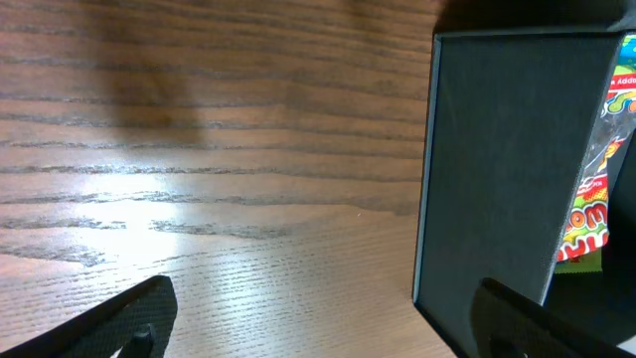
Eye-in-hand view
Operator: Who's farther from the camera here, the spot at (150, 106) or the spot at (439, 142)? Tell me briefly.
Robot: Looks like the spot at (439, 142).
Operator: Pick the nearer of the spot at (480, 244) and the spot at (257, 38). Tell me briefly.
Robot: That's the spot at (257, 38).
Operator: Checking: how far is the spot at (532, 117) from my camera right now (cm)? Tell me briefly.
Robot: Roughly 12.6 cm from the viewpoint.
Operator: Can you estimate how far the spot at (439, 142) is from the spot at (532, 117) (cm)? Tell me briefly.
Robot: roughly 5.4 cm
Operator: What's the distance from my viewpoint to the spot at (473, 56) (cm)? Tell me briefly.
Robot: 14.7 cm, roughly.
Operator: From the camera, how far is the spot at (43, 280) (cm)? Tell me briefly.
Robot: 13.8 cm from the camera.
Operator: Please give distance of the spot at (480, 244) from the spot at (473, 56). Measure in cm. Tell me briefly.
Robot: The distance is about 9.1 cm.
